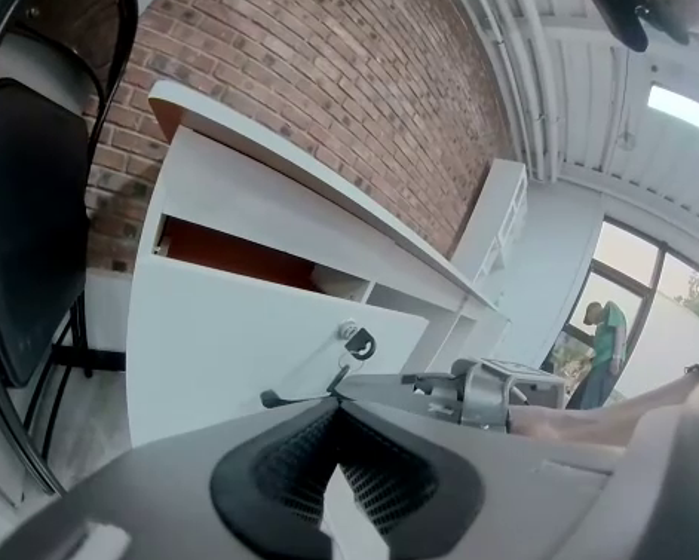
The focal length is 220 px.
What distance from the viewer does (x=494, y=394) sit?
5.01 inches

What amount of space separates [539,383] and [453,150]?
1646 millimetres

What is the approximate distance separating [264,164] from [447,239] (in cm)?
180.7

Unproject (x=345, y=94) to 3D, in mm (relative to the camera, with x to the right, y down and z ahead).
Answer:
(-11, -742, 756)

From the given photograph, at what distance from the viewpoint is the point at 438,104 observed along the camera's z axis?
3.582ft

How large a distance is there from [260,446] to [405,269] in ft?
1.37

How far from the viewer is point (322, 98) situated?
2.341ft

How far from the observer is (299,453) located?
69mm

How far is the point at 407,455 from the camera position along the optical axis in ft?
0.20

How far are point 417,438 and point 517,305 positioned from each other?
3045 mm

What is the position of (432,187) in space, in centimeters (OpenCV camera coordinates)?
(53.4, -59.5, 135.4)

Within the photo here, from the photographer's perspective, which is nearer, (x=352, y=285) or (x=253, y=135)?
(x=253, y=135)

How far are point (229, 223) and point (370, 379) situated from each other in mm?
205

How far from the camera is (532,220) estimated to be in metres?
2.41

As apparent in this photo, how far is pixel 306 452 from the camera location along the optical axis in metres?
0.07

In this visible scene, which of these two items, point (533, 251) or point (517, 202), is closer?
point (517, 202)

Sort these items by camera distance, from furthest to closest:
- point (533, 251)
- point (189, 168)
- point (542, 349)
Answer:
1. point (533, 251)
2. point (542, 349)
3. point (189, 168)

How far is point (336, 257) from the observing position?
1.024 feet

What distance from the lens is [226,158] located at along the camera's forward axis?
0.18 meters

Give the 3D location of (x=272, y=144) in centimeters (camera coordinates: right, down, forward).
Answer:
(-5.7, -10.3, 15.0)

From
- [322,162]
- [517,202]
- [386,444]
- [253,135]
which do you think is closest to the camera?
[386,444]

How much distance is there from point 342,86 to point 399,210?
0.69 metres

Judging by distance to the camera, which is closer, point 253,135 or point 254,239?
point 253,135
